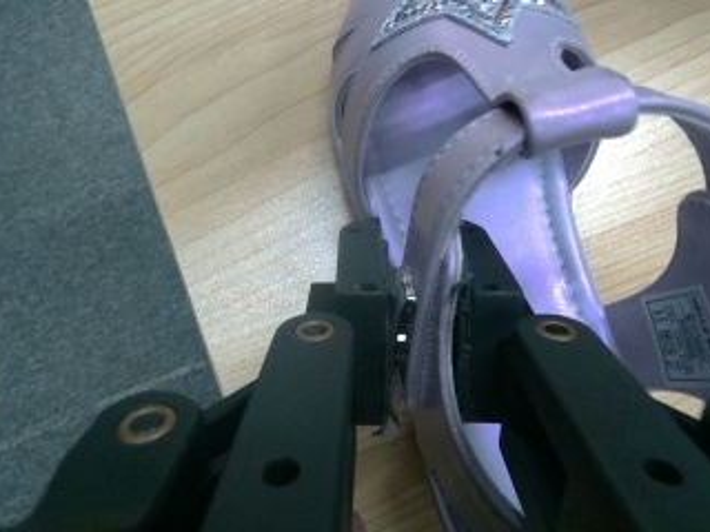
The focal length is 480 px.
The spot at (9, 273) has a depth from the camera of 31 inches.
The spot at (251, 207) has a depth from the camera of 6 inches.
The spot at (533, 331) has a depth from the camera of 3 inches.
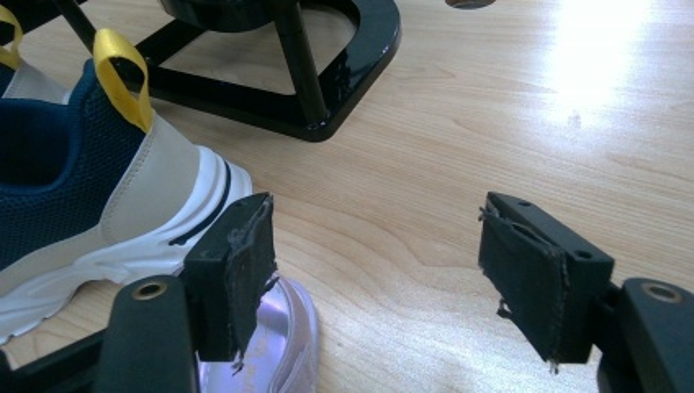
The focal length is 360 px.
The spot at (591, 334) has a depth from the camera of 3 inches.
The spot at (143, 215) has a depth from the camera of 7 inches.
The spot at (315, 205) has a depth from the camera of 9 inches.
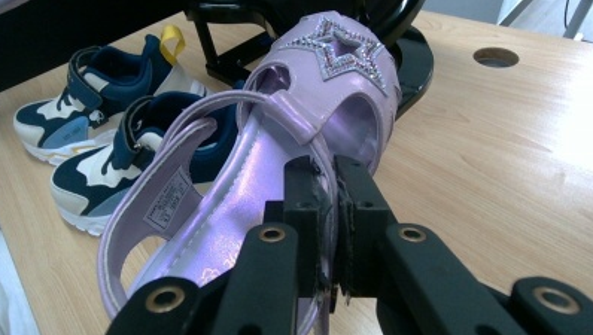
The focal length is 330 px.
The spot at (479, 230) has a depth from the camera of 10 inches.
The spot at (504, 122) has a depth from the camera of 12 inches.
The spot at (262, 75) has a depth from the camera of 6 inches.
